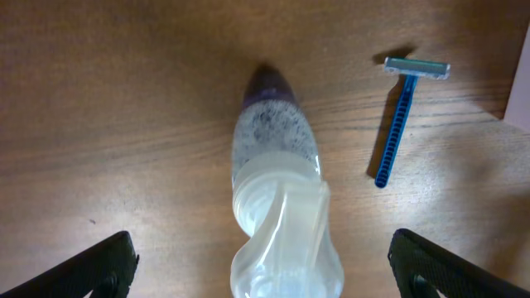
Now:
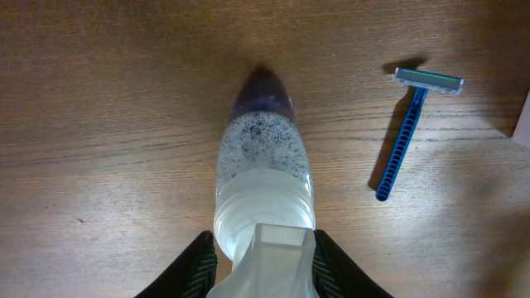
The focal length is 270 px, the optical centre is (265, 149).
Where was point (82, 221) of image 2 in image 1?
[94, 222]
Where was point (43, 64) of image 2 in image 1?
[54, 73]
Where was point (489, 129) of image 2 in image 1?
[480, 113]
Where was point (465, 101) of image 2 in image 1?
[455, 87]
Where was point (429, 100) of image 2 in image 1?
[420, 88]
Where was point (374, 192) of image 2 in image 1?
[373, 180]
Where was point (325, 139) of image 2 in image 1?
[322, 130]
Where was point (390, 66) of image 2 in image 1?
[380, 57]
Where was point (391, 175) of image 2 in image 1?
[388, 161]
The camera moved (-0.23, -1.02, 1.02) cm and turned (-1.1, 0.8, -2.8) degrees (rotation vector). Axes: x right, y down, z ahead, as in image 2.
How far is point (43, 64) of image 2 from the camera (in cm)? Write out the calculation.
Match in image 1: (54, 73)
Lens distortion: small
Without the rotation = (54, 73) rotated by (1.1, -0.8, 2.8) degrees = (51, 56)
Shift in x = 51 - 43 = 8 px, too small to triangulate
Depth ~ 20.3 cm
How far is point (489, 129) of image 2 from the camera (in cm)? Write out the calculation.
Match in image 1: (480, 113)
Lens distortion: small
Without the rotation = (480, 113) rotated by (1.1, -0.8, 2.8) degrees = (476, 119)
Shift in x = 476 - 489 = -13 px
Pixels from centre = 476 - 265 = 211 px
Depth = (focal length * move right - pixels from centre * move ahead) / shift = (270 * (-0.23) - 211 * 1.02) / (-13) = (-62.1 - 215.22) / (-13) = -277.32 / (-13) = 21.3 cm
